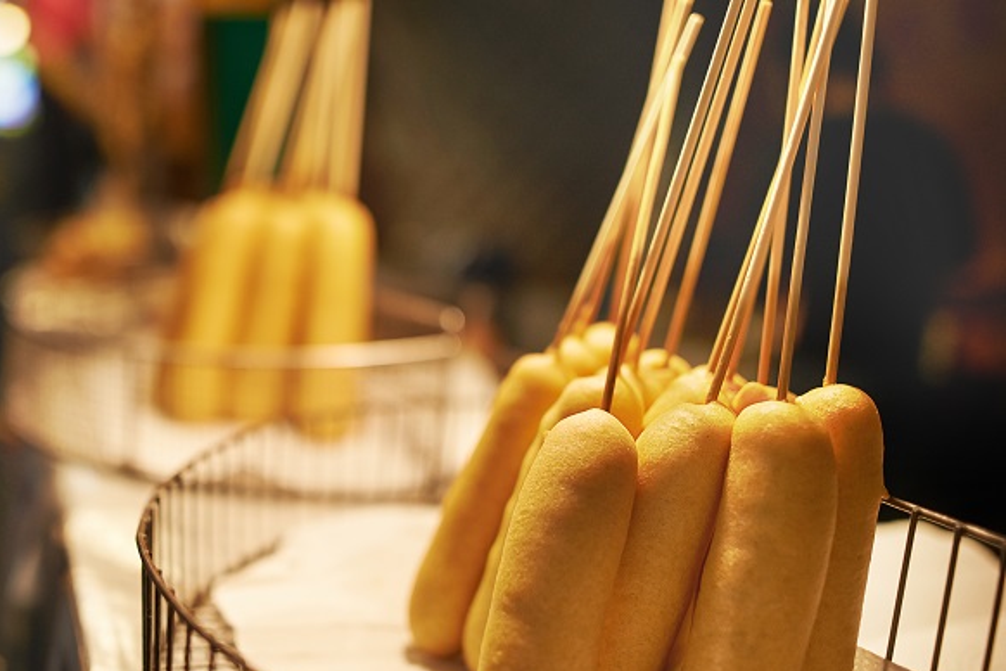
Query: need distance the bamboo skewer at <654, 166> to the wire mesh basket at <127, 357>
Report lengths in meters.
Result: 0.431 meters.
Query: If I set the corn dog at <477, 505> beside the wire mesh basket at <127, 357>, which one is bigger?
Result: The wire mesh basket.
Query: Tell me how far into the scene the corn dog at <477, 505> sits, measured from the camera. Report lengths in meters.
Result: 0.738 meters.
